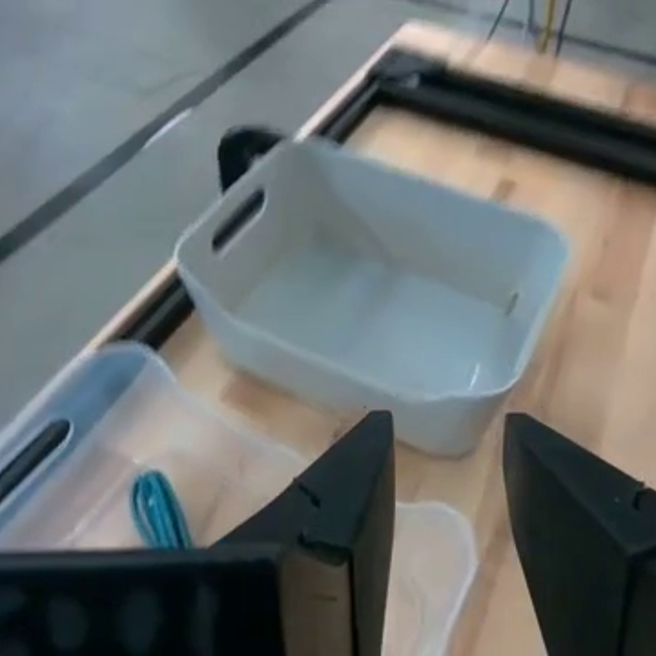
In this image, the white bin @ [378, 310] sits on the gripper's left.
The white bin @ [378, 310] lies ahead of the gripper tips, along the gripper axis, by 28.2 centimeters.
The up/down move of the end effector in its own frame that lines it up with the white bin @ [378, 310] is 6.6 centimeters down.
